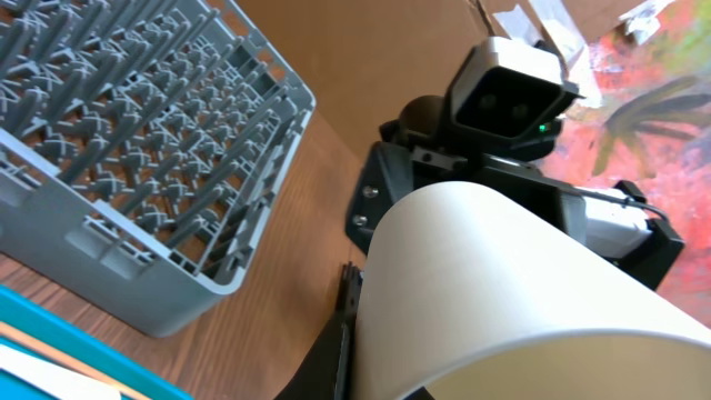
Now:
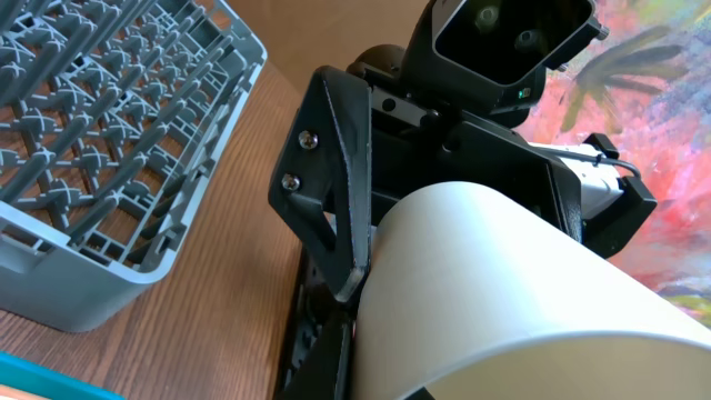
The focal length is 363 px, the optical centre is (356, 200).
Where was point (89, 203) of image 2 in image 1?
[171, 227]
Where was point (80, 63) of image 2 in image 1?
[167, 110]
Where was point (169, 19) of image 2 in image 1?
[234, 72]
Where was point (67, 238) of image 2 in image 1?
[168, 251]
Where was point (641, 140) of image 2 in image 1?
[676, 185]
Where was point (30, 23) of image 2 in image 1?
[134, 79]
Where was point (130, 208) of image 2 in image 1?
[201, 232]
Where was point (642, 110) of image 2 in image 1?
[676, 156]
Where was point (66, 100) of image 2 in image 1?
[157, 140]
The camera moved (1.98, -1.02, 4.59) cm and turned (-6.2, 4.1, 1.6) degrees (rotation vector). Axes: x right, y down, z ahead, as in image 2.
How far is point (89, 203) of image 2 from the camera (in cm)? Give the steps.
Same point in image 1: (171, 227)
Lens distortion: small
Corrected for the turn = (171, 227) rotated by (6.2, -4.1, -1.6) degrees = (138, 194)
Parallax in x = 138 - 89 = 49 px
Pixels from centre = 138 - 356 = -218 px
Depth = (focal length * move right - pixels from centre * move ahead) / parallax = (363 * 1.98 - (-218) * 4.59) / 49 = (718.74 - (-1000.62)) / 49 = 1719.36 / 49 = 35.1 cm
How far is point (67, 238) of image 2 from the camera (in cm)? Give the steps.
Same point in image 1: (168, 251)
Lens distortion: small
Corrected for the turn = (168, 251) rotated by (6.2, -4.1, -1.6) degrees = (137, 218)
Parallax in x = 137 - 67 = 70 px
Pixels from centre = 137 - 356 = -219 px
Depth = (focal length * move right - pixels from centre * move ahead) / parallax = (363 * 1.98 - (-219) * 4.59) / 70 = (718.74 - (-1005.21)) / 70 = 1723.95 / 70 = 24.6 cm
